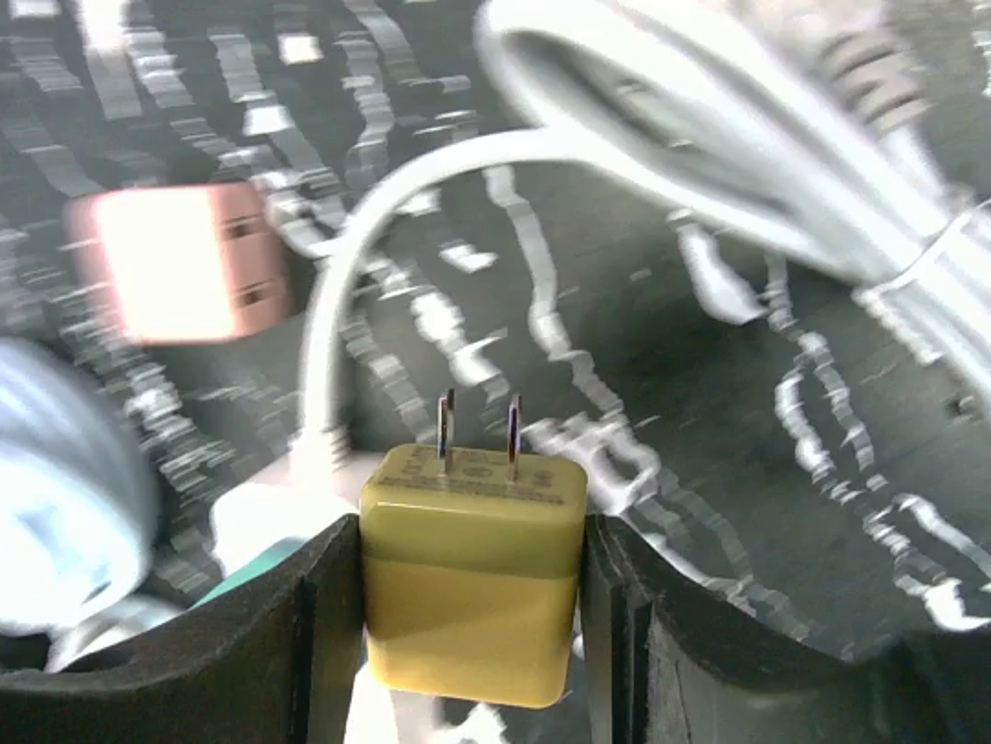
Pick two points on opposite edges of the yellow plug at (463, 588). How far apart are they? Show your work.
Real size: about 4.8 cm
Edges: (452, 694), (479, 452)
Size in pixels = sqrt((479 - 452)^2 + (694 - 452)^2) = 244 px
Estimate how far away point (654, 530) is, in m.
0.201
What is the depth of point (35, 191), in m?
0.236
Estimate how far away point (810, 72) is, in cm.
12.7
